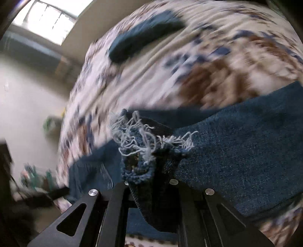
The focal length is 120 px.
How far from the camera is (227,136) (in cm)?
10.9

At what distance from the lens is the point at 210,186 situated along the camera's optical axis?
0.099m

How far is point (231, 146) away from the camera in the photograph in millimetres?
103

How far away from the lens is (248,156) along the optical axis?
8.9cm

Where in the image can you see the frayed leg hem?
(140, 140)

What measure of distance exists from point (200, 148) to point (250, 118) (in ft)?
0.237

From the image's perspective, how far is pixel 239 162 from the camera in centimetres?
9.3

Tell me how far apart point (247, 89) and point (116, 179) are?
0.826ft

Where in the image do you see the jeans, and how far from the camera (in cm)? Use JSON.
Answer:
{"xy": [237, 151], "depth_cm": 9.9}

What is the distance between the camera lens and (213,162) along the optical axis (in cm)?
10.9

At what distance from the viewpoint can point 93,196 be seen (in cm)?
6.0

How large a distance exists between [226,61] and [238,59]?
25 millimetres

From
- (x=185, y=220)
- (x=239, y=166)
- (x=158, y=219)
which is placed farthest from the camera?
(x=239, y=166)

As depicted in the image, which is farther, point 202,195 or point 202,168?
point 202,168

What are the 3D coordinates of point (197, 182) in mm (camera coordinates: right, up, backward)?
(50, -55, -109)

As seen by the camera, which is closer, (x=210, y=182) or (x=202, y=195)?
(x=202, y=195)

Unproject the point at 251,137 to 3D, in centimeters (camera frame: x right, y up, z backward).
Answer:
(11.0, -0.8, -9.3)

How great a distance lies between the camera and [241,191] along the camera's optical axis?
0.080 meters

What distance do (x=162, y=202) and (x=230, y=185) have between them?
0.078 meters
